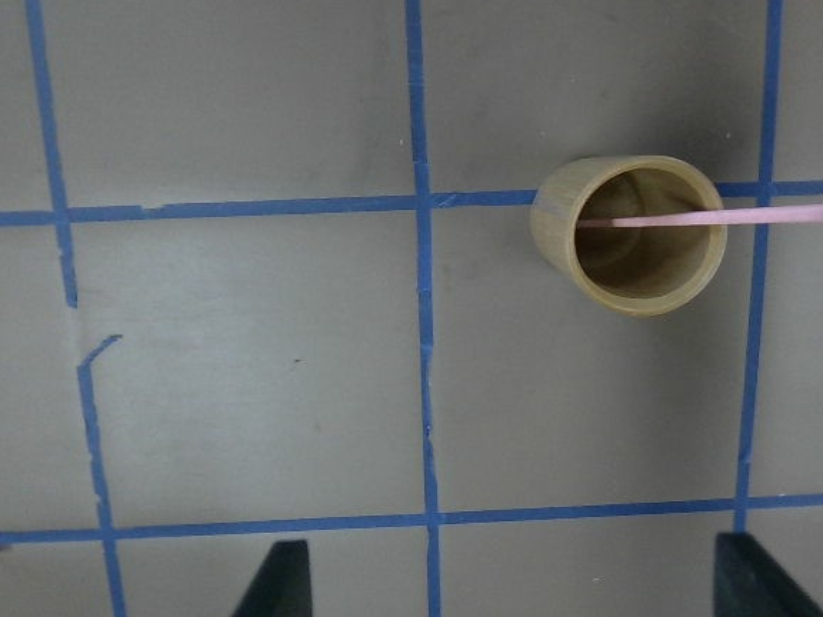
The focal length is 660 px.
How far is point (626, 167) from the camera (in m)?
0.33
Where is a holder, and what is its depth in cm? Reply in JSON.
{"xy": [627, 276], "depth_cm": 41.8}
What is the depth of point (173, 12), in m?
0.42
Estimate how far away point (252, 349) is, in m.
0.47
